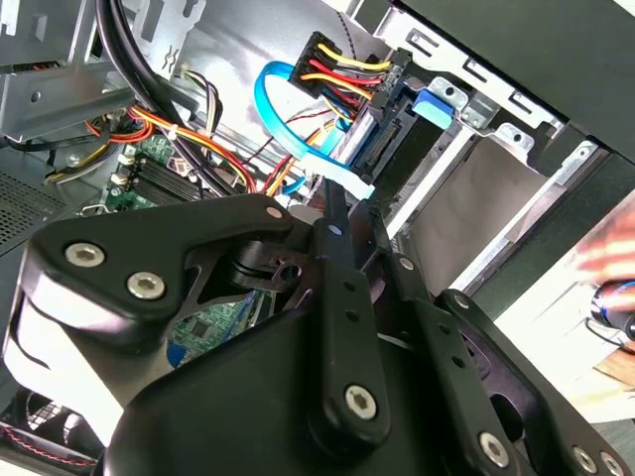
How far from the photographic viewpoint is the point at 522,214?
0.566 ft

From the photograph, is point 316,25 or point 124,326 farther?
point 316,25

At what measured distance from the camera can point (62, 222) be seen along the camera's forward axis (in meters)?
0.073

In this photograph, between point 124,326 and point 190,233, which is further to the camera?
point 190,233

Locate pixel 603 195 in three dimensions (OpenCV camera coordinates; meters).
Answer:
(0.117, -0.016, 0.159)

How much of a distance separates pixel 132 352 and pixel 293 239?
2.17 inches

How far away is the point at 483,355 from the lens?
105 mm

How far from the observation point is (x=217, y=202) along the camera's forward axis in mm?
102

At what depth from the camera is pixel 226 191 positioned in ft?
0.911

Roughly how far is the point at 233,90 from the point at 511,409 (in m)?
0.301

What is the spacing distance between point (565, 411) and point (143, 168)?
33.5 cm

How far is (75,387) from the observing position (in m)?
0.070

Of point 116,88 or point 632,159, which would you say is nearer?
point 632,159

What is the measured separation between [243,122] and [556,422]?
12.07 inches

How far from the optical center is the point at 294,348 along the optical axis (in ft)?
0.252

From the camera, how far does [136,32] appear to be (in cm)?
25.1

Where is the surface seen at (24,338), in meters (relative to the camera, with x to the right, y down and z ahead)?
(-0.058, 0.020, 0.077)

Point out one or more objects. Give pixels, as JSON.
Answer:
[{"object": "disk", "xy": [386, 123]}]
